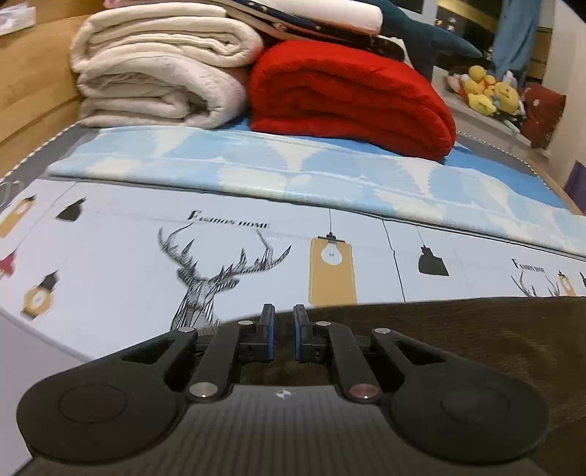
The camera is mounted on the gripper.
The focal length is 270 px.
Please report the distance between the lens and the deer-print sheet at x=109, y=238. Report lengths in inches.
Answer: 13.5 inches
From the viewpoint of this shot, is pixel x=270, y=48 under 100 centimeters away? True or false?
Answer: True
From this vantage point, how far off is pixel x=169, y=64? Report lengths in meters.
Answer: 0.508 meters
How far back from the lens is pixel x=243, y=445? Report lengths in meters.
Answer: 0.043 meters
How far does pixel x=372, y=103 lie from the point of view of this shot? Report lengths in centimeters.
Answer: 56.1 centimeters
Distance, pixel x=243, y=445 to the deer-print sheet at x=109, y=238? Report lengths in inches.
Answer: 15.6 inches
